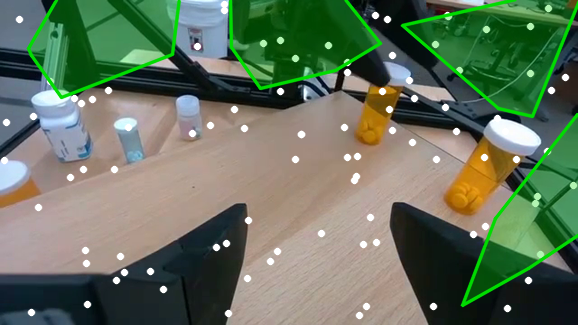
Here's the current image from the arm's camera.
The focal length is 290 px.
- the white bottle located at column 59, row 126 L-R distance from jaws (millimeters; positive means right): -291
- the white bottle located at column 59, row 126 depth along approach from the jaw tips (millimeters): 246
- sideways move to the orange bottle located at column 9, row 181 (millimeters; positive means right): -273
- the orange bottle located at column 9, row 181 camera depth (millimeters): 269
